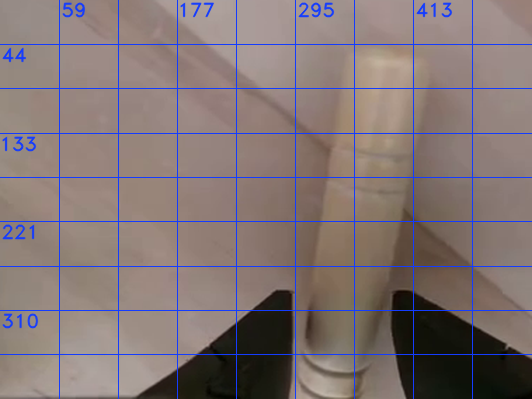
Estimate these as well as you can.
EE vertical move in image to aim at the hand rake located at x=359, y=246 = Up.
